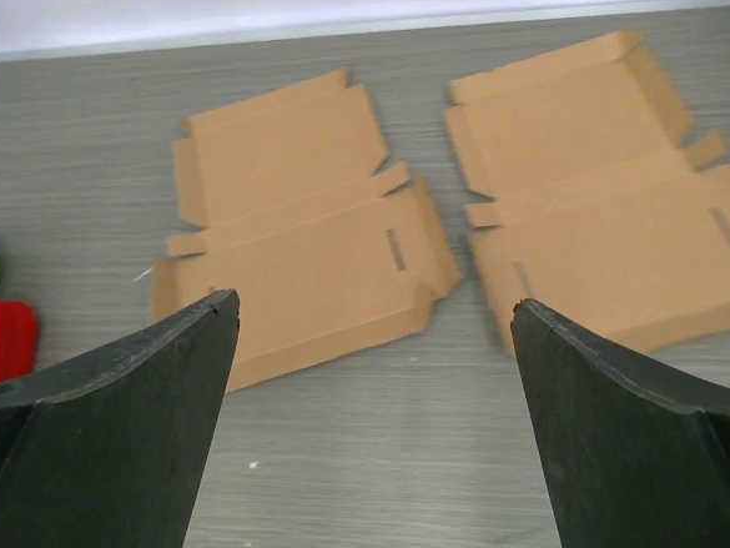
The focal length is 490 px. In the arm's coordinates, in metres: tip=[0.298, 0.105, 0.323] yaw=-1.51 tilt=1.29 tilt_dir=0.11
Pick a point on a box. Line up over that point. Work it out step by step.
Box: pixel (612, 224)
Spot straight below the gripper: (437, 407)
Gap right in the picture ≈ 0.173 m
Gap up in the picture ≈ 0.164 m
Picture right, in the arm's axes = (cos(yaw), sin(yaw)) = (cos(-1.51), sin(-1.51)) = (0.061, -0.998)
Picture up, in the arm's axes = (-sin(yaw), cos(yaw)) = (0.998, 0.061)
Move = gap right * picture right + gap up * picture up = 0.173 * (0.061, -0.998) + 0.164 * (0.998, 0.061) = (0.174, -0.163) m
Goal = tip + move = (0.298, 0.105) + (0.174, -0.163) = (0.472, -0.058) m
Length of the move = sqrt(0.174^2 + (-0.163)^2) = 0.238 m
Already lined up (within 0.02 m)? 0.238 >= 0.02, so no
